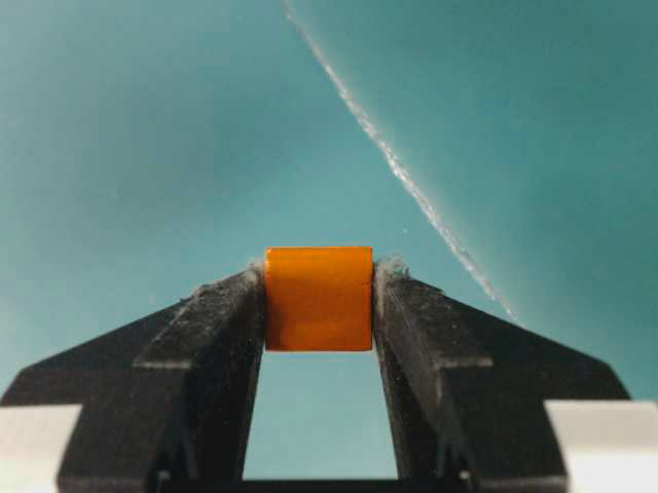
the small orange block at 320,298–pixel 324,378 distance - 173 millimetres.
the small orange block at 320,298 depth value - 142 millimetres.
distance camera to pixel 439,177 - 314 millimetres.
